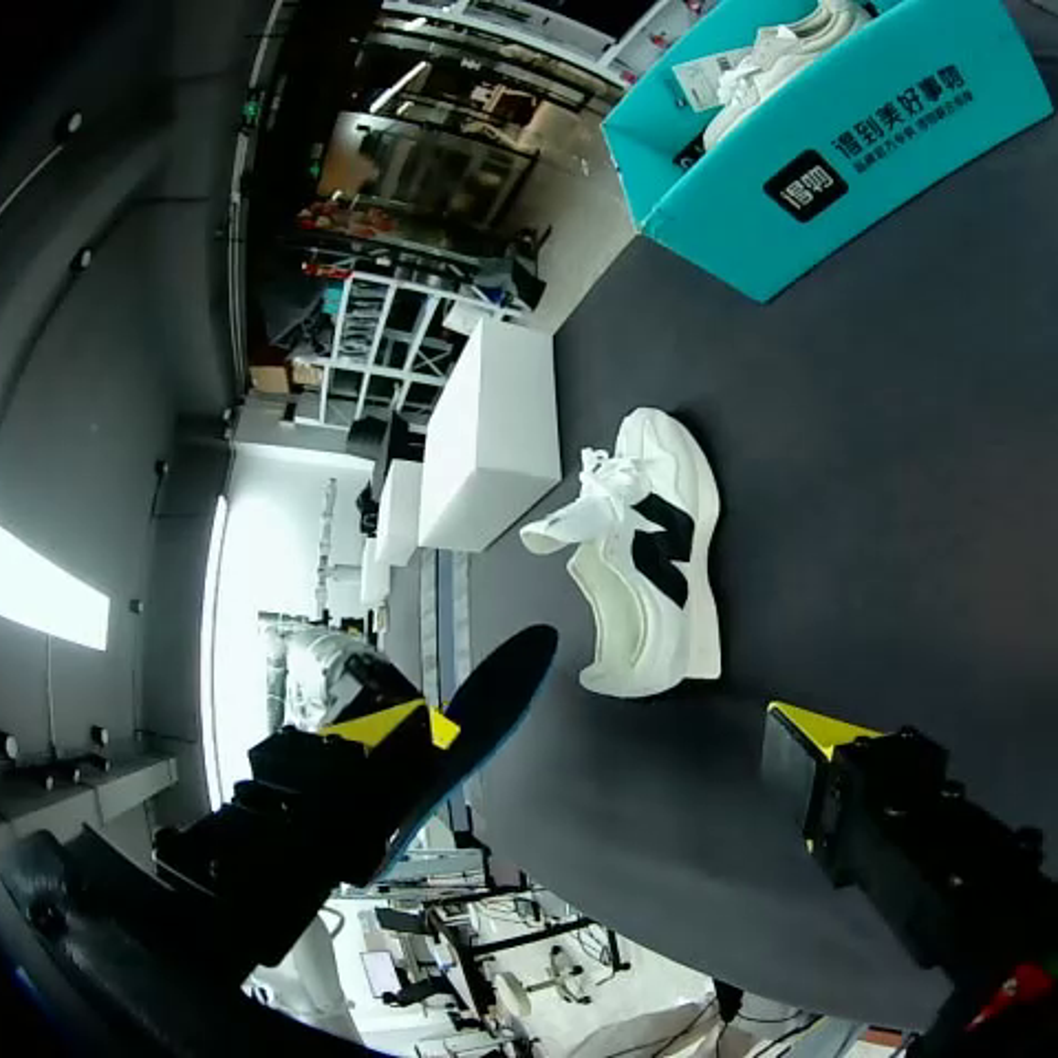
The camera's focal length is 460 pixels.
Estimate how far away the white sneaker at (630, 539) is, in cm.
44.7
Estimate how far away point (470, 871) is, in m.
1.81
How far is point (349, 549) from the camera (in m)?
4.19
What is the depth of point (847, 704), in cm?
29.3
